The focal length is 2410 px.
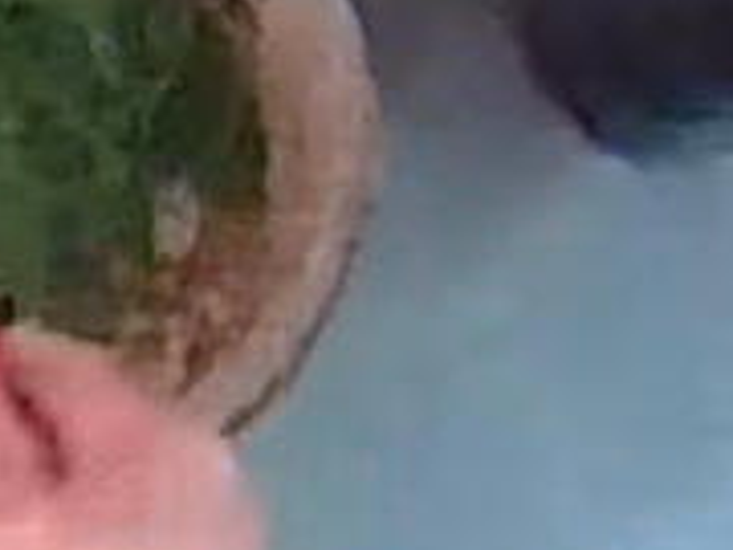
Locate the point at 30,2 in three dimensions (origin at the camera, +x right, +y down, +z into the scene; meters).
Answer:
(-0.110, -0.090, 0.789)

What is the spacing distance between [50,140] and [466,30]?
5.75 inches

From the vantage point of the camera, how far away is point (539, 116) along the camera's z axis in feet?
2.711

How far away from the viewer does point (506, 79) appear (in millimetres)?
825

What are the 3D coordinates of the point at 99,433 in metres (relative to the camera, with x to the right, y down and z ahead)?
(-0.049, 0.029, 0.441)

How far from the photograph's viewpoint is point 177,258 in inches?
31.85

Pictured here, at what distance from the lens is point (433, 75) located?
2.684 ft

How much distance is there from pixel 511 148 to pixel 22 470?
16.71 inches

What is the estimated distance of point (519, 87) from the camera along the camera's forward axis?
0.825 meters

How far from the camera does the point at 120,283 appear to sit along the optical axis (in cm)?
80.6

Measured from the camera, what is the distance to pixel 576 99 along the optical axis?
2.632 ft

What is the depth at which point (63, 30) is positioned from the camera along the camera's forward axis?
2.595 feet

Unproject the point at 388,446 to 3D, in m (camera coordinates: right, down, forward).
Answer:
(0.008, 0.059, 0.831)

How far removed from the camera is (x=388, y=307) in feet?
2.709
